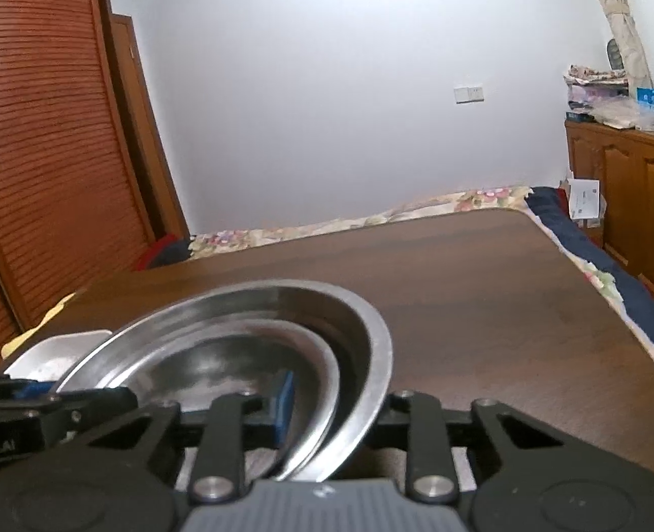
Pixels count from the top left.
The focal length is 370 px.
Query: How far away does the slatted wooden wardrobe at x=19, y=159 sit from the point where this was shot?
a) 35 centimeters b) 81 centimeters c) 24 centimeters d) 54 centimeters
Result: b) 81 centimeters
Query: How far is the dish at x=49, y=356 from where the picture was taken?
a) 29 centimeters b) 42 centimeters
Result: a) 29 centimeters
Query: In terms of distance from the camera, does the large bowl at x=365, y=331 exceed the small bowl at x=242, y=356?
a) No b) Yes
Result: a) No
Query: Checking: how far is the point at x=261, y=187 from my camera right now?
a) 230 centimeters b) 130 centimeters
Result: a) 230 centimeters
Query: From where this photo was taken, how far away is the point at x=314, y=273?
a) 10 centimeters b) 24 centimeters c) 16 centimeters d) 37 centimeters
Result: d) 37 centimeters
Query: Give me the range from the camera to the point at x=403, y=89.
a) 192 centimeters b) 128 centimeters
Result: a) 192 centimeters
